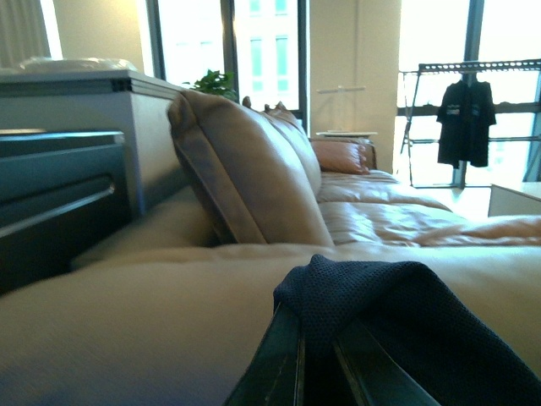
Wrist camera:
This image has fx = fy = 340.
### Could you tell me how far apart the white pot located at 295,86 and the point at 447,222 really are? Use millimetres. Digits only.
Not visible.

